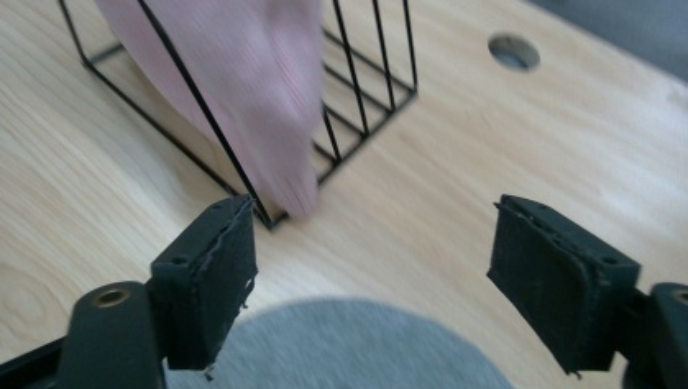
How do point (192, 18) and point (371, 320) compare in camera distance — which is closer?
point (192, 18)

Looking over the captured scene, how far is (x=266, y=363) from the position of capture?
0.574 feet

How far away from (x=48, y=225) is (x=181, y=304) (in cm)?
19.4

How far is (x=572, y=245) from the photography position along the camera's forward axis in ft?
0.239

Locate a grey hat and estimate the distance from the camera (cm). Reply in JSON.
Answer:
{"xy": [350, 348], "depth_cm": 18.4}

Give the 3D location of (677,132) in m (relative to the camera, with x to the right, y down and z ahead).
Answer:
(0.284, -0.053, 0.302)

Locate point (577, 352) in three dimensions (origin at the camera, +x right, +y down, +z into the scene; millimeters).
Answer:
(46, 31, 70)

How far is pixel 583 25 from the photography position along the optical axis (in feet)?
4.552

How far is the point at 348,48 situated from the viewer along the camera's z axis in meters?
0.271

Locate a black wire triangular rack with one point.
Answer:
[358, 96]

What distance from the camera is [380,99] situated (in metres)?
0.276

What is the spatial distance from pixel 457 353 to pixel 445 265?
5.1cm

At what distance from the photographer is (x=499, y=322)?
204mm

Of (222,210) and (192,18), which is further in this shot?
(192,18)

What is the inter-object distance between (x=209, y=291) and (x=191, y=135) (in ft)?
0.649

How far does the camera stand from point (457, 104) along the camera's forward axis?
28.4 centimetres

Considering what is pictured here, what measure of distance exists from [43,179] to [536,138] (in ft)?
1.114

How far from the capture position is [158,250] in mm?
202

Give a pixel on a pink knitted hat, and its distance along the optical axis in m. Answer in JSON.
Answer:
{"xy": [243, 87], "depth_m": 0.158}
